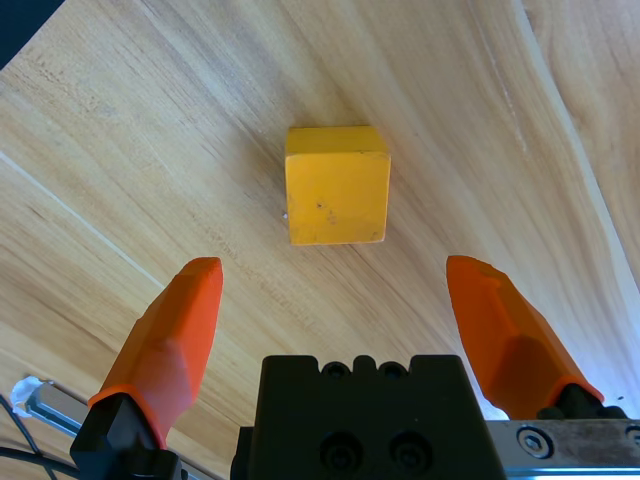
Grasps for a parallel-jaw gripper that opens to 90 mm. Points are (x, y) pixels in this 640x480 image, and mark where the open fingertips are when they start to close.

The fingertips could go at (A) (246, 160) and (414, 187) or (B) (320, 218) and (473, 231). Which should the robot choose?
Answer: A

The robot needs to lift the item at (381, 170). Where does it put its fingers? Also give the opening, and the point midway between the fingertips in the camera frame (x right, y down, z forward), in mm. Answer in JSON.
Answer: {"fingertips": [[264, 176], [399, 172]], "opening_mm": 62, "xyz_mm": [6, -34, 181]}

